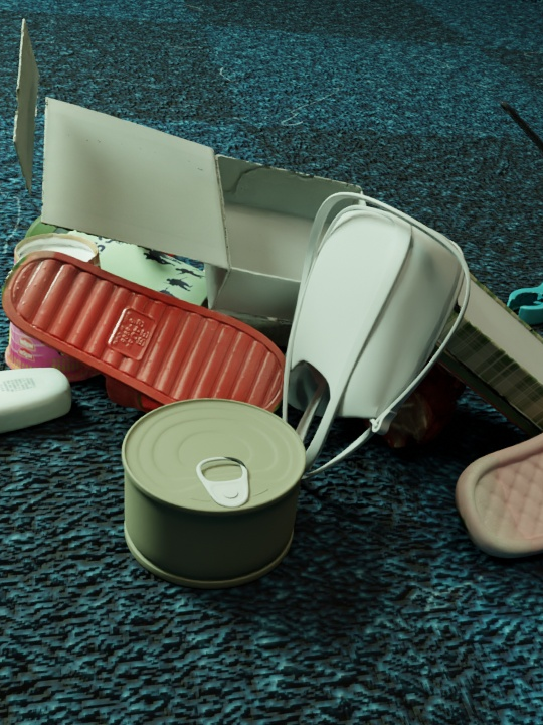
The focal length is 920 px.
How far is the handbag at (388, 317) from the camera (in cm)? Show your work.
Edge pixels: (375, 199), (312, 474)
Actual span across the view ≈ 21.8 cm
Span in pixels = √((375 - 312)² + (474 - 199)²) = 282 px
Depth = focal length × actual span / span in pixels = 920 × 21.8 / 282 = 71.1 cm
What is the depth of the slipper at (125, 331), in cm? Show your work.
Edge pixels: (2, 293), (280, 399)
Actual span across the view ≈ 25.3 cm
Span in pixels = √((280 - 2)² + (399 - 293)²) = 298 px
Depth = focal length × actual span / span in pixels = 920 × 25.3 / 298 = 78.1 cm
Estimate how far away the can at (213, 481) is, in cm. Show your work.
Edge pixels: (213, 398), (213, 587)
Actual span across the view ≈ 13.6 cm
Span in pixels = 587 - 398 = 189 px
Depth = focal length × actual span / span in pixels = 920 × 13.6 / 189 = 66.2 cm
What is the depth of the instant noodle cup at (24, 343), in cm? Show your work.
Edge pixels: (79, 236), (69, 380)
Actual span across the view ≈ 12.9 cm
Span in pixels = √((79 - 69)² + (380 - 236)²) = 144 px
Depth = focal length × actual span / span in pixels = 920 × 12.9 / 144 = 82.4 cm
